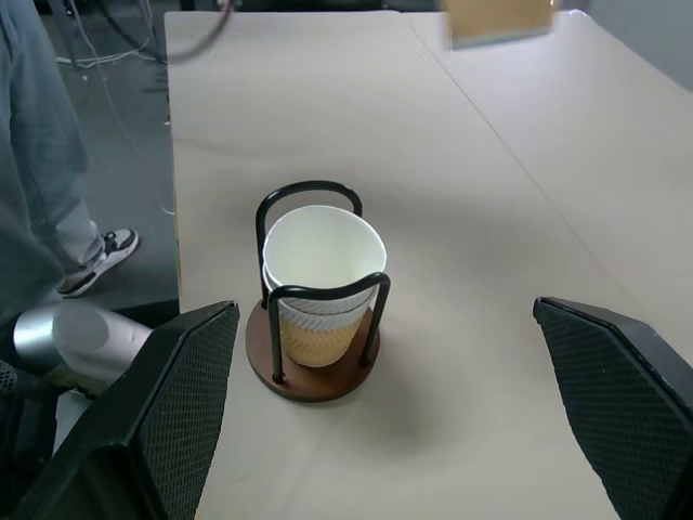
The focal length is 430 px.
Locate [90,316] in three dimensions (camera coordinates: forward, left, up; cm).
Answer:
(45.4, 27.0, -6.1)

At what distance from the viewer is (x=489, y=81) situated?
63.8 cm

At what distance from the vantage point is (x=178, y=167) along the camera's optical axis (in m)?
0.449

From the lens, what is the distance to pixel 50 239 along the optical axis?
88.4cm

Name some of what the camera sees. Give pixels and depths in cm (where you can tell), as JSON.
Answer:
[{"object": "stacked paper cups", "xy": [323, 282]}, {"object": "beige table", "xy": [520, 195], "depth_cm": 48.3}, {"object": "wire cup holder", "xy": [316, 358]}]

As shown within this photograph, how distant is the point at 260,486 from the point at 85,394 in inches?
10.63

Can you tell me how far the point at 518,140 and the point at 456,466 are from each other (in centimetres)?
42.2

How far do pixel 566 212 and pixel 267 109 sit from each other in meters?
0.373

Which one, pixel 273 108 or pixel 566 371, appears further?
pixel 273 108

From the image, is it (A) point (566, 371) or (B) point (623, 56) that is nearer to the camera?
(A) point (566, 371)

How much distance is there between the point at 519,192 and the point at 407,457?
328 mm

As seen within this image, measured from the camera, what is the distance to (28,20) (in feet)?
2.090

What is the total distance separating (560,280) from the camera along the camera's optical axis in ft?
1.350

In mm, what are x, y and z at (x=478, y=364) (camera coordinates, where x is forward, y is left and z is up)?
(343, -110, -84)

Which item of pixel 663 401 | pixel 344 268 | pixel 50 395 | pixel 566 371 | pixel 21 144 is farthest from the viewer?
pixel 21 144

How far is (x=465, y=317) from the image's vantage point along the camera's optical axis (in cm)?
37.0

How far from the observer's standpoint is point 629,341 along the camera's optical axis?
0.072m

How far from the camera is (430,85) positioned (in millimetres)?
611
